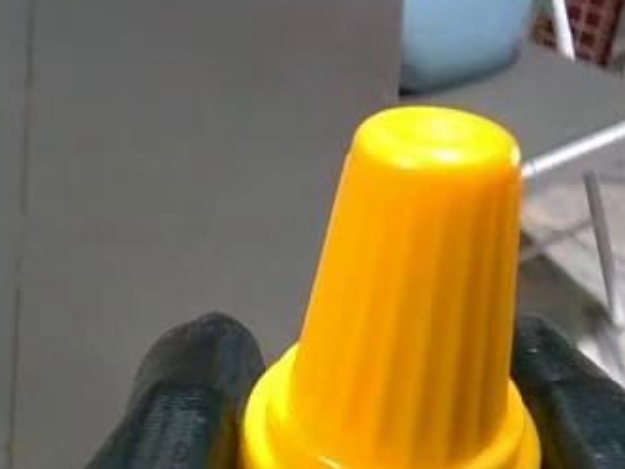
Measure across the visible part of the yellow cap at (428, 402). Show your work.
Real size ≈ 2.5 cm
Opposite edges: (254, 391), (525, 409)
Size in pixels = √((525 − 254)² + (409 − 391)²) = 272 px
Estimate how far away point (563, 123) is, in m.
0.97
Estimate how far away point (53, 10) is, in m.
0.41
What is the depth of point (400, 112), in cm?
6.4
